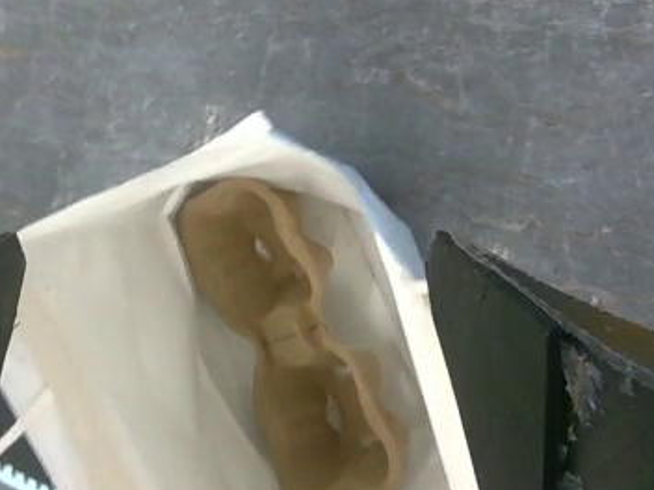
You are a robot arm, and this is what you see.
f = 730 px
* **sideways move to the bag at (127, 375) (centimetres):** left: 5.0
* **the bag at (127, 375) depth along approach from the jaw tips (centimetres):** 6.5
